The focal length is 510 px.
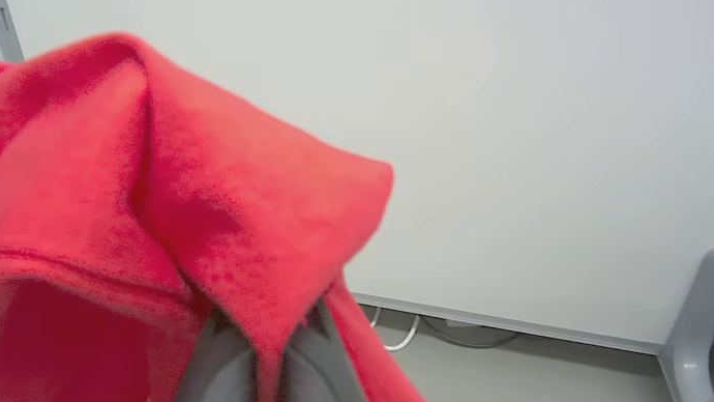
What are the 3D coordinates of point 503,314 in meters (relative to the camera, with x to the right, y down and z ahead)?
(0.203, 0.162, 0.746)

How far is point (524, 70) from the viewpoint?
0.58m

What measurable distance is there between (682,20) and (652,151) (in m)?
0.14

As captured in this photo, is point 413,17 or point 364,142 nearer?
point 413,17

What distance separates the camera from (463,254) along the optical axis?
2.335 feet

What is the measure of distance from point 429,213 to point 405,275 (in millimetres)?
111

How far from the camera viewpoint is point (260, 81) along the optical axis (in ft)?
2.13

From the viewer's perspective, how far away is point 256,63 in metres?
0.64

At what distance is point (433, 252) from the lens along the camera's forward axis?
0.72 m

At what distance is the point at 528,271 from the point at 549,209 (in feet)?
0.32

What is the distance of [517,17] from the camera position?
1.828 feet

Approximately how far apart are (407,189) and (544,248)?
0.19 meters

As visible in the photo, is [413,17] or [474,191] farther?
[474,191]

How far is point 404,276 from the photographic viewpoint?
0.75 meters

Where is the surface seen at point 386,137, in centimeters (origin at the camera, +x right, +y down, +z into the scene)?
(3.4, -7.8, 65.1)

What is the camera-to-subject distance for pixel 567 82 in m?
0.58

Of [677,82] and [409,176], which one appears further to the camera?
[409,176]
